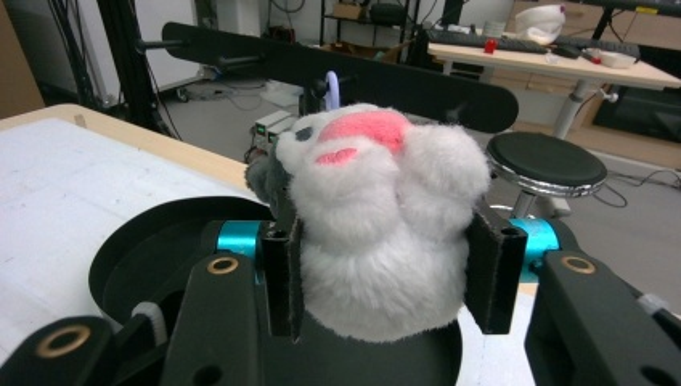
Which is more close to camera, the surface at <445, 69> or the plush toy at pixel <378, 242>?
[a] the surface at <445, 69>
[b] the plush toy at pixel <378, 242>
[b]
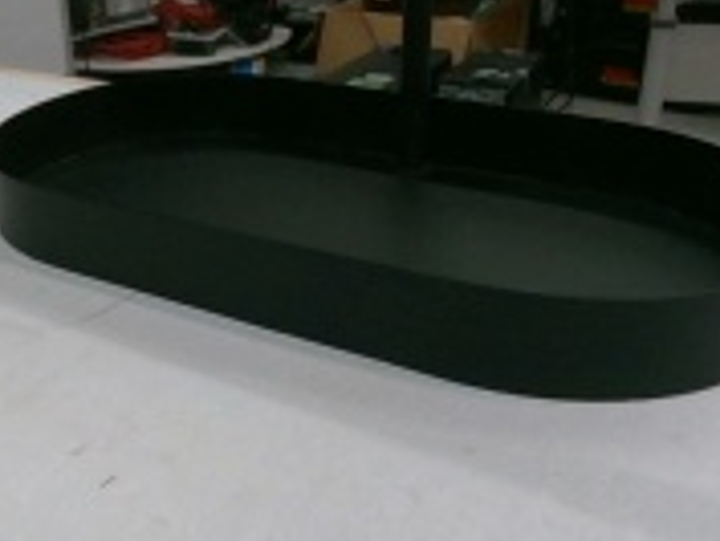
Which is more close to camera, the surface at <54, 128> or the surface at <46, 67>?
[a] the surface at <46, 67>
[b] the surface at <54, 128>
[b]
